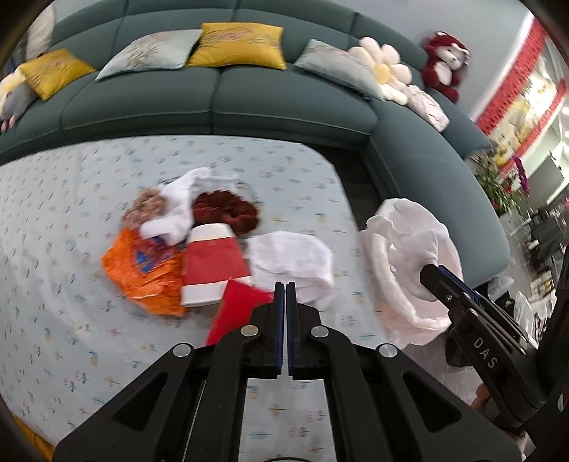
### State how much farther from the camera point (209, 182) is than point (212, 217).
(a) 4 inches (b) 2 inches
(b) 2 inches

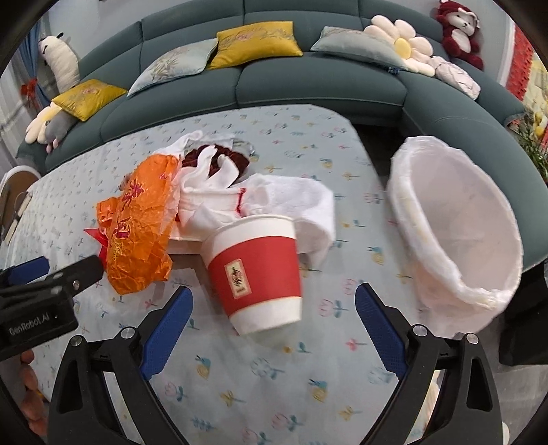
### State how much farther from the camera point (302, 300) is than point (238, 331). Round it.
1 inch

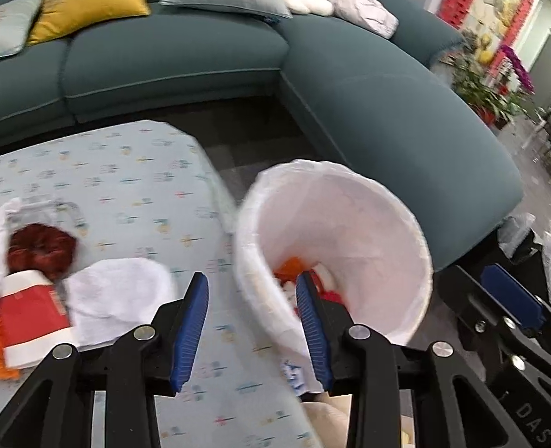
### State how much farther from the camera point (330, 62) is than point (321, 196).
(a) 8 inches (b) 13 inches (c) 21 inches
(b) 13 inches

